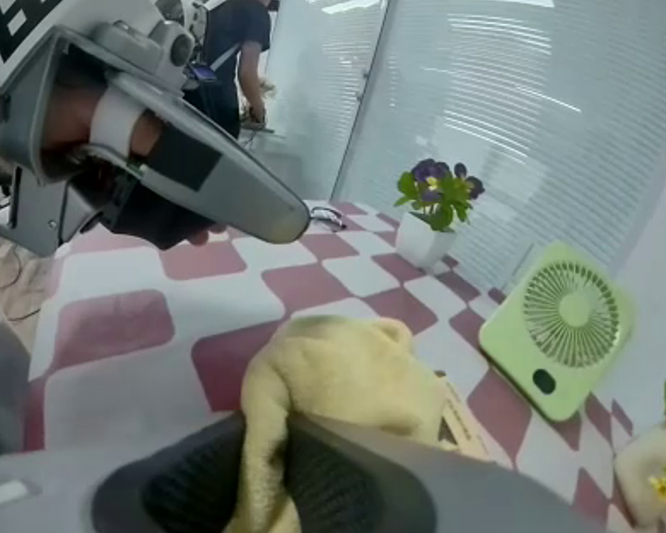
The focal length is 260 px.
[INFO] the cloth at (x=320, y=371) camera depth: 11 centimetres
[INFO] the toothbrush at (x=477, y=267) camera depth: not in view
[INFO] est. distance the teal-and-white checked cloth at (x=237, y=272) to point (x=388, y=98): teal-and-white checked cloth not visible
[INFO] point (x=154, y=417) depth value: 10 centimetres
